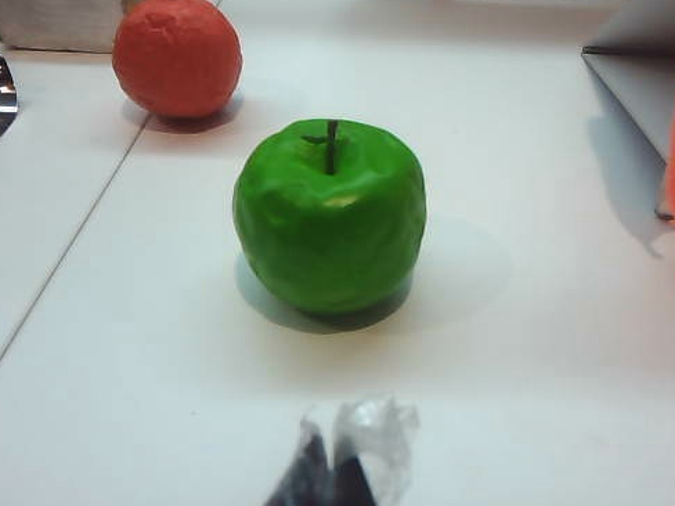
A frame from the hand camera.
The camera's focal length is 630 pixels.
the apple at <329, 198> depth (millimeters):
229
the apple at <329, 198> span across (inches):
3.0
